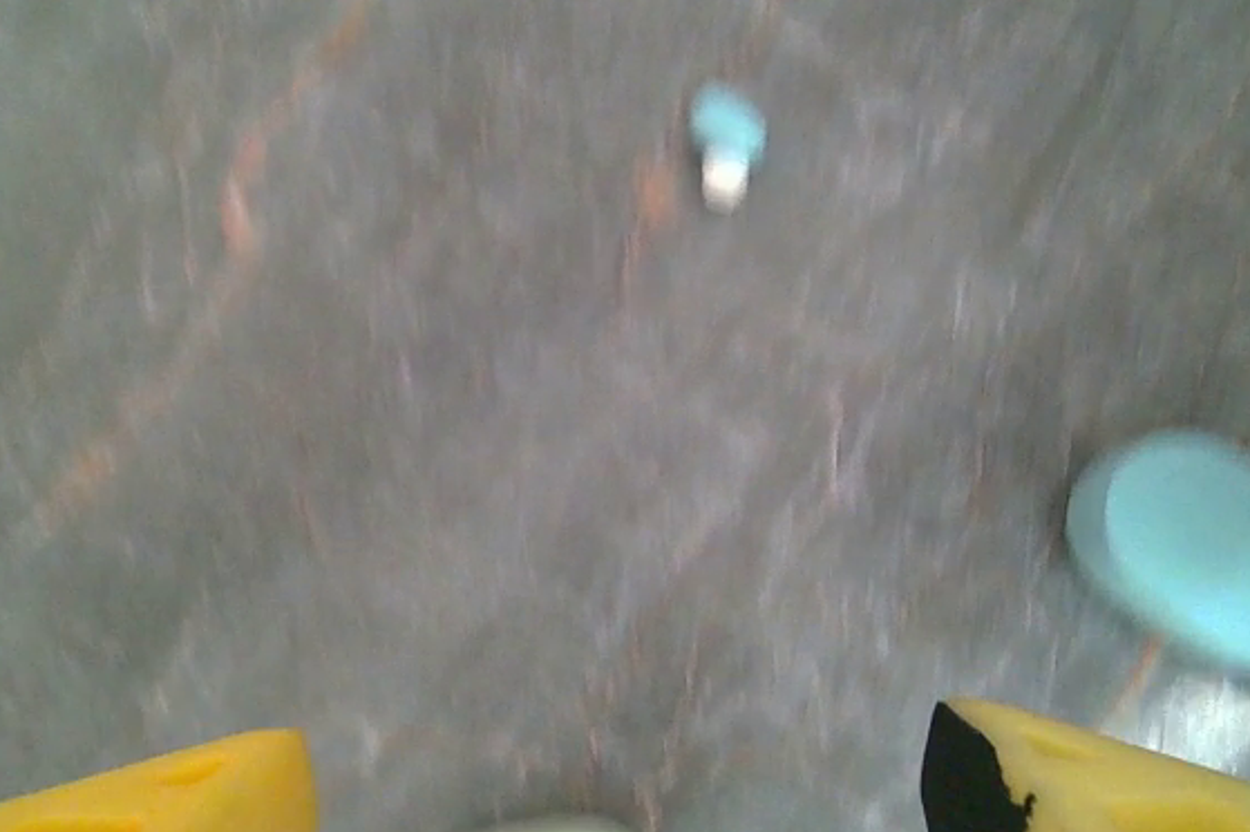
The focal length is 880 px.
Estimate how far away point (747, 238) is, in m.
0.233
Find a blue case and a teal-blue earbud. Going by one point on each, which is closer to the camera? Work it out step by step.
Blue case: pixel (1204, 551), depth ≈ 19.4 cm
Teal-blue earbud: pixel (727, 133), depth ≈ 22.5 cm
Comparison: 19.4 < 22.5
Answer: blue case
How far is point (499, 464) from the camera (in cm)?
22.3
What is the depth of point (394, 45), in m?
0.245
